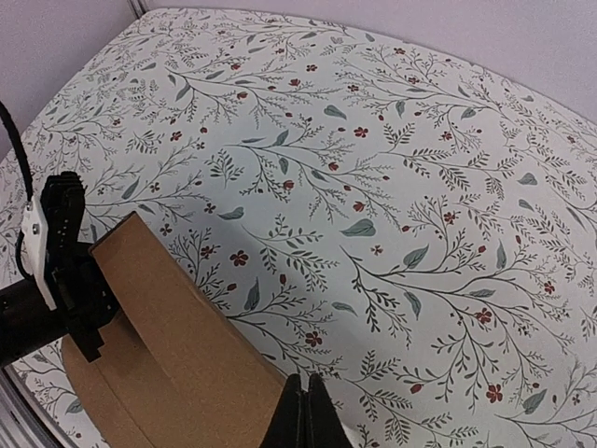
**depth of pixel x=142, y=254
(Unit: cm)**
20.7 cm.

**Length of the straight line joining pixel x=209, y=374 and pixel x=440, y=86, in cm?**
43.8 cm.

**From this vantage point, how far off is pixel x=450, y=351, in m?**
0.249 m.

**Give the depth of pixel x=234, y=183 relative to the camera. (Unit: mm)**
344 mm.

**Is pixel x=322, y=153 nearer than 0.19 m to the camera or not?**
No.

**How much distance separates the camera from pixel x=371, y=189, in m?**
0.327 m.

